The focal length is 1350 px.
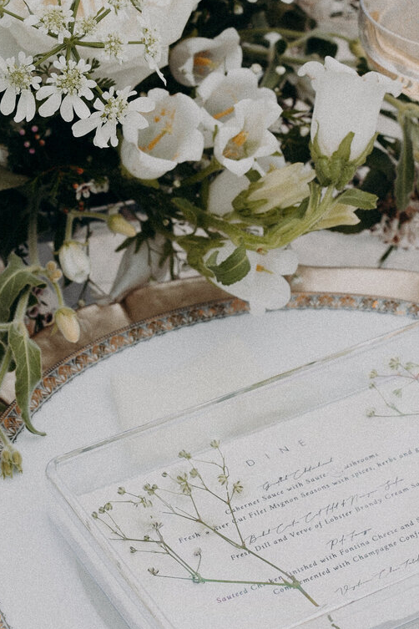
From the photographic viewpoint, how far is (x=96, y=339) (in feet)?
2.02

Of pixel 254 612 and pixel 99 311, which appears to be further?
pixel 99 311

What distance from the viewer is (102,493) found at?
520 millimetres

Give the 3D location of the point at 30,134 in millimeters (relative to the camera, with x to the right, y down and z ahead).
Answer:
(-86, -87, 652)

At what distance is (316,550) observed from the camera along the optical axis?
19.6 inches

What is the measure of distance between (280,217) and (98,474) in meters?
0.14

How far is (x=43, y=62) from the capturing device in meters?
0.55

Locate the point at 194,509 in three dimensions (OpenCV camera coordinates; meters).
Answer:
(-0.01, 0.07, 0.52)

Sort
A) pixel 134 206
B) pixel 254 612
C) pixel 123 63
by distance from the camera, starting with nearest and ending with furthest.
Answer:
pixel 254 612 < pixel 123 63 < pixel 134 206

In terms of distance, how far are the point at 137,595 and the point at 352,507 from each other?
9cm

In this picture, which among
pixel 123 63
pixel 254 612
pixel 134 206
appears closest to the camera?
pixel 254 612

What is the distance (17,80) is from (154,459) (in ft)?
0.53

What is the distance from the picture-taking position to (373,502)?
1.69ft

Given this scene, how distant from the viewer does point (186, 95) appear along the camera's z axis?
0.62 m

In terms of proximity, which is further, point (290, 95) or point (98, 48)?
point (290, 95)

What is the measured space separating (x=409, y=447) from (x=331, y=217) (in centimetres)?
11

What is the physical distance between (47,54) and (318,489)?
0.21 meters

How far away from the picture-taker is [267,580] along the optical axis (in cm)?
49

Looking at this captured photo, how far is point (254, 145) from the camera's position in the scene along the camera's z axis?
0.60m

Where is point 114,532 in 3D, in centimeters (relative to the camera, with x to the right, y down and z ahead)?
(-3, 8, 50)

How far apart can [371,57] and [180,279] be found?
0.48 feet

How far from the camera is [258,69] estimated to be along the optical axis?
0.64 metres

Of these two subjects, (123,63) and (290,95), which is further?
(290,95)
